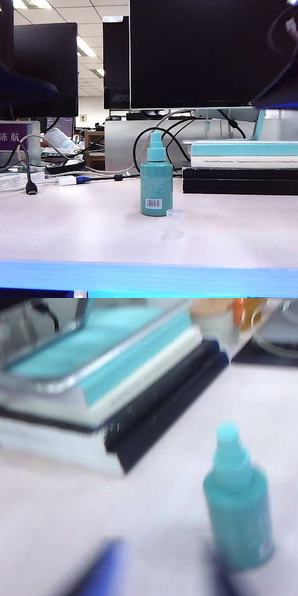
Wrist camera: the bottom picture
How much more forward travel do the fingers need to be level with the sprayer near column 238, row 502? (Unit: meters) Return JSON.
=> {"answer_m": 0.121}
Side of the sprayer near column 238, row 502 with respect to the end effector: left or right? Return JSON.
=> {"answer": "right"}
